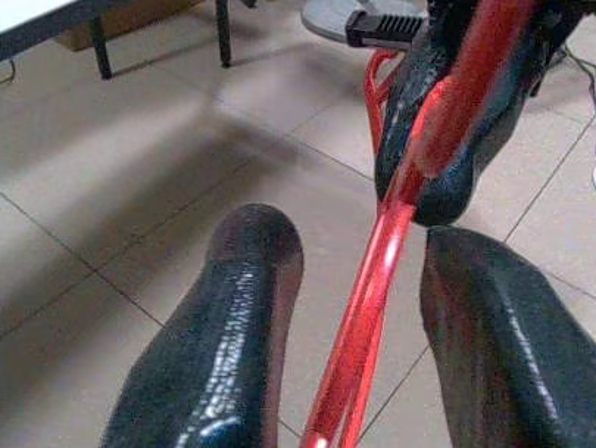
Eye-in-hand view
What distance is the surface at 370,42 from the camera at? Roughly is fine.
236 mm
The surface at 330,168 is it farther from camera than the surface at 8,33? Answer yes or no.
Yes
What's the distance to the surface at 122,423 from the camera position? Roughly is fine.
60 mm
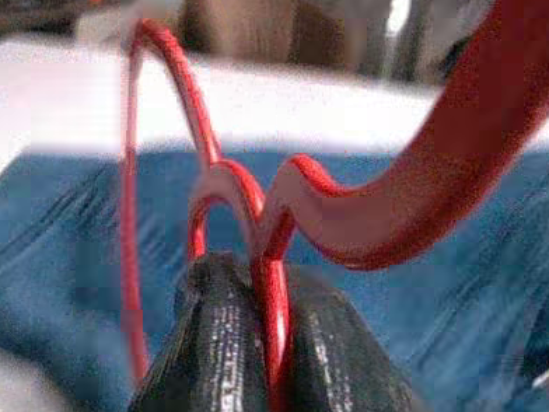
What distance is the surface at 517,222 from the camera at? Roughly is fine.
311 mm
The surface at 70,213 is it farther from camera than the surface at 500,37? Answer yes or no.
Yes
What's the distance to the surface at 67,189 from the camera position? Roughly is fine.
287 mm
